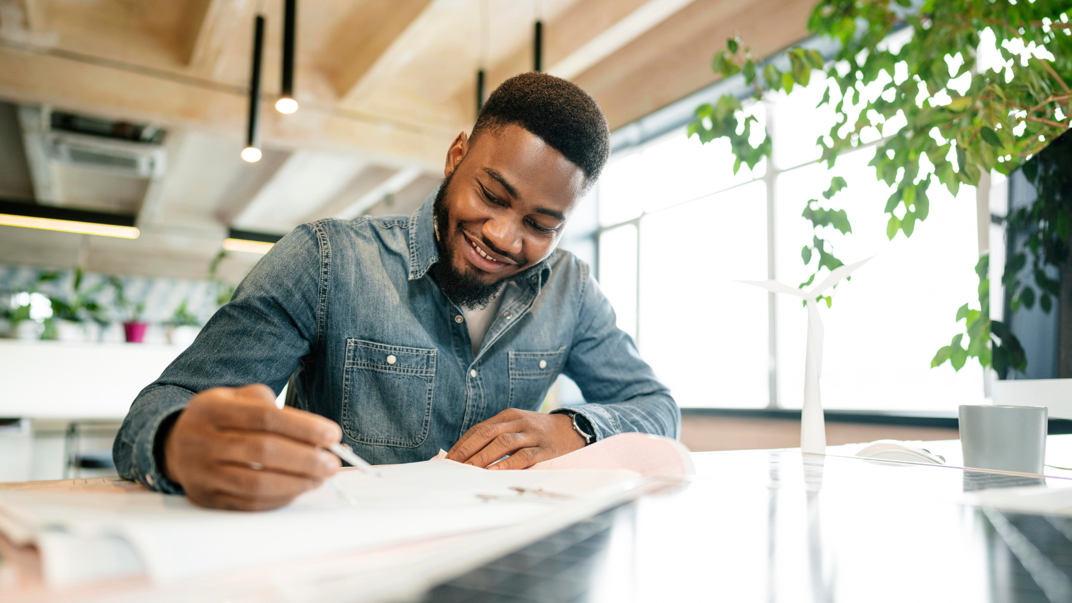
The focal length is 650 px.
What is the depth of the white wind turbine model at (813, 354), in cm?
108.3
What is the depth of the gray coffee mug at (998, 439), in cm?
87.2
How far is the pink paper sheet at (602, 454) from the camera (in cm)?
69.6
